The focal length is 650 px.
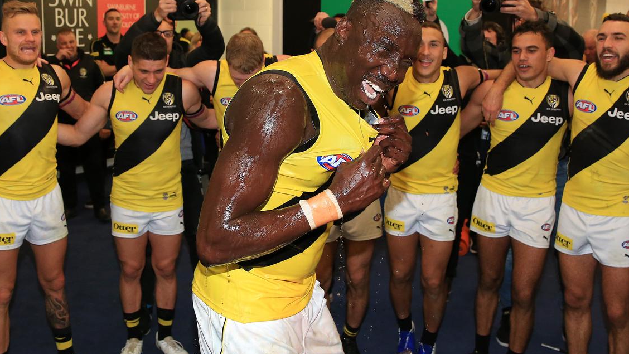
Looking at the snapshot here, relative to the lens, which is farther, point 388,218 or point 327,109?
point 388,218

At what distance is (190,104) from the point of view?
410cm

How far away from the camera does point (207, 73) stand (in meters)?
4.40

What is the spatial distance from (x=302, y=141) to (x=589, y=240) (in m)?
2.23

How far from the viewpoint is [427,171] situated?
3.94m

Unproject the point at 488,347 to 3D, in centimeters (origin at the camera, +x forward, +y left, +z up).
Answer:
(417, -112, -110)

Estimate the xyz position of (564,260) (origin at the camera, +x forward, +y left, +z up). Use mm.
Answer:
(3599, -1386, -464)

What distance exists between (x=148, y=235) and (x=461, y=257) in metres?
3.13

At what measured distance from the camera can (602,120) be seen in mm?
3468

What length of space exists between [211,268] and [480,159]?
3.86 m

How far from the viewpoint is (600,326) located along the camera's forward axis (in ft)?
15.0

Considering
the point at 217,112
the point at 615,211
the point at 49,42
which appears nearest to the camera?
the point at 615,211

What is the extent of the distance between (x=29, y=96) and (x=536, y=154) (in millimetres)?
2861

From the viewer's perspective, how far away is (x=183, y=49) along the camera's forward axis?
6915 mm

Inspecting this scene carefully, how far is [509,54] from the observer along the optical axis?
16.6ft

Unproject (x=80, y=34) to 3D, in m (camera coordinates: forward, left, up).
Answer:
(9.26, 3.28, 2.00)

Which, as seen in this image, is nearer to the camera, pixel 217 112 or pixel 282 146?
pixel 282 146

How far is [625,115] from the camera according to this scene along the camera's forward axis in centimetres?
342

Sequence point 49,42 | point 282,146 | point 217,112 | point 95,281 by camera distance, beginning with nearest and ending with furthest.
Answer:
point 282,146, point 217,112, point 95,281, point 49,42

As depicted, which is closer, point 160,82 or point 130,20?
point 160,82

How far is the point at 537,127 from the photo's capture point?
3.74 m

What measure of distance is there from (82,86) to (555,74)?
16.1 ft

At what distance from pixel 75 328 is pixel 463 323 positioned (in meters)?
2.69
